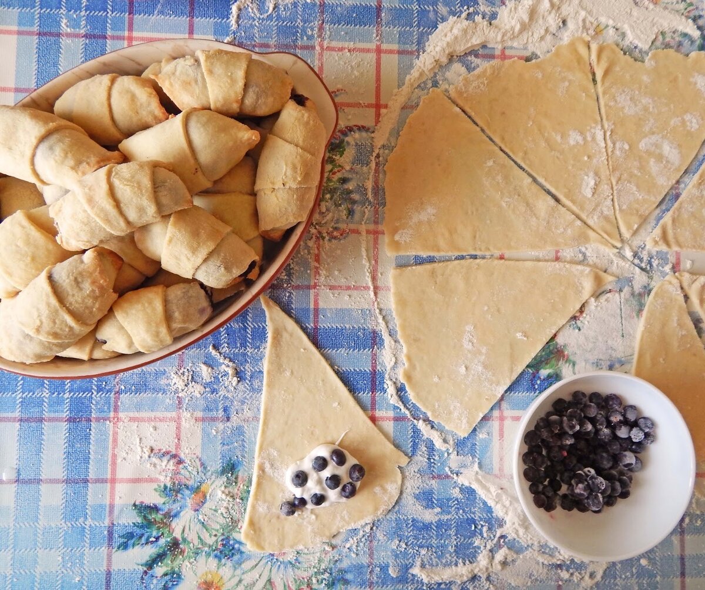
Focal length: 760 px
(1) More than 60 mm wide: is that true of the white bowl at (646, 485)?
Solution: Yes
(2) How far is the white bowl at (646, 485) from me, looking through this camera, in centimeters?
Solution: About 48.4 cm
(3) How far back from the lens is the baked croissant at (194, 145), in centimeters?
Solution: About 38.6 cm
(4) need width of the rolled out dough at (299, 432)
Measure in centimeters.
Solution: About 8.2 cm
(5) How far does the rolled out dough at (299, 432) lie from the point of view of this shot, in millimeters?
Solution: About 484 mm
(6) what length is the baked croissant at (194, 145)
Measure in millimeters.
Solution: About 70 mm
